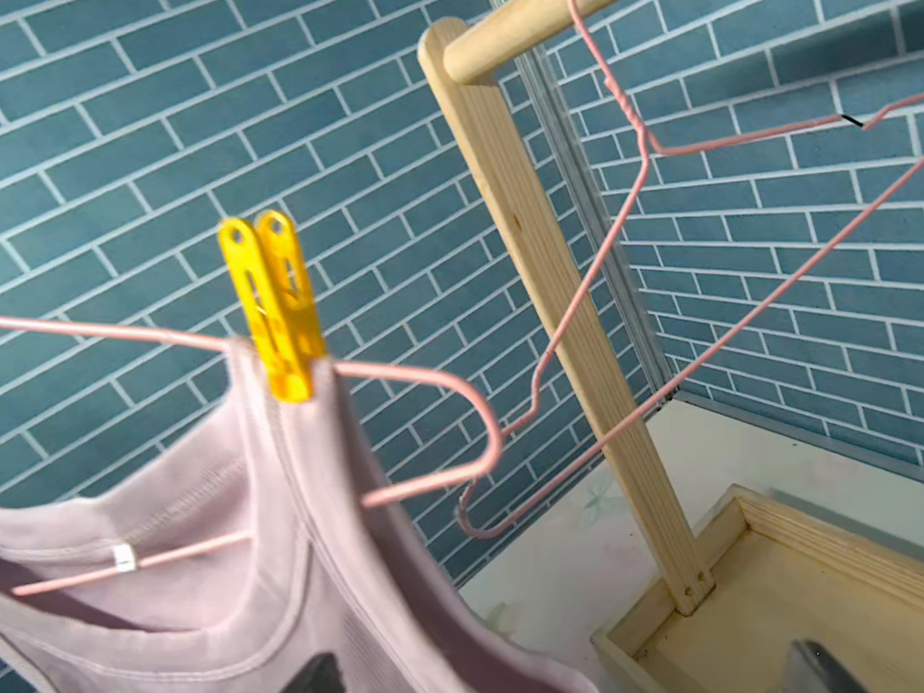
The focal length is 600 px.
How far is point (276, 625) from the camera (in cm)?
25.7
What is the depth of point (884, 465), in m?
0.726
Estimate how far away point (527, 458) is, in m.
0.957
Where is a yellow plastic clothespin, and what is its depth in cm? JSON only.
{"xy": [260, 251], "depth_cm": 18.2}
